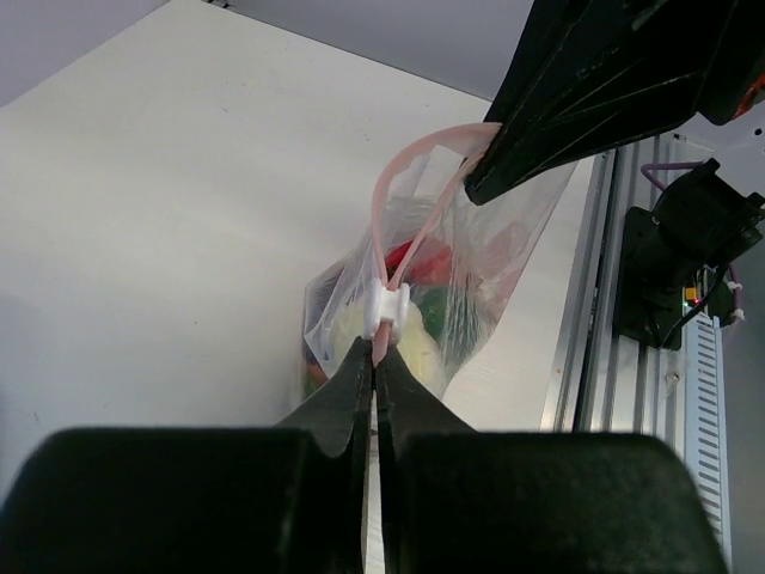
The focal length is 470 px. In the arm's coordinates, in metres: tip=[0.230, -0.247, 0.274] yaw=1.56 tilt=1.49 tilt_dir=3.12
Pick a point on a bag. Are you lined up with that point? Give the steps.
Bag: pixel (460, 254)
Going straight down, the gripper lands at: (378, 351)
Error right in the image ~ 0.035 m
Error up in the image ~ 0.055 m
Image right, in the arm's axes = (cos(yaw), sin(yaw)) = (cos(1.56), sin(1.56)) = (0.011, 1.000)
Image up, in the arm's axes = (-sin(yaw), cos(yaw)) = (-1.000, 0.011)
Move = error right * image right + error up * image up = 0.035 * (0.011, 1.000) + 0.055 * (-1.000, 0.011) = (-0.055, 0.036) m
Target = tip + move = (0.230, -0.247) + (-0.055, 0.036) = (0.175, -0.211) m
Distance to move = sqrt((-0.055)**2 + 0.036**2) = 0.066 m
Lined up (within 0.02 m)? 0.066 >= 0.02, so no
